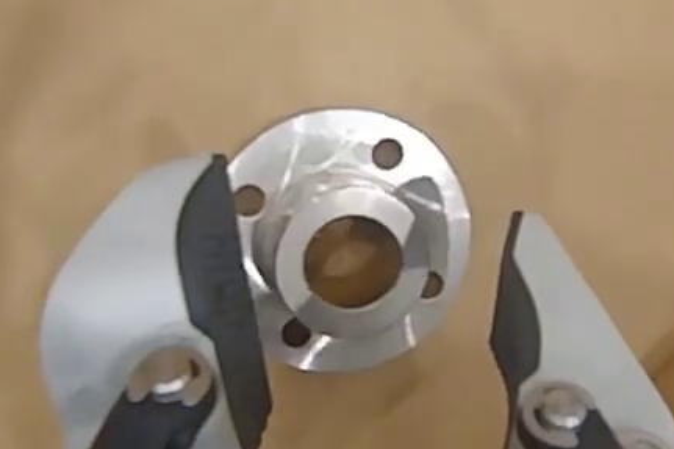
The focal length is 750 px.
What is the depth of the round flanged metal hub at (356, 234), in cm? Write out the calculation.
Actual size ≈ 5.3 cm
Opposite edges: (332, 110), (382, 362)
Apparent size = √((382 − 332)² + (362 − 110)²) = 257 px
Depth = focal length × actual size ÷ apparent size = 750 × 5.3 ÷ 257 = 15.5 cm
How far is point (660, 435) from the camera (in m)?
0.09
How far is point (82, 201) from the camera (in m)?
0.15
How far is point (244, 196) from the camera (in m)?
0.15
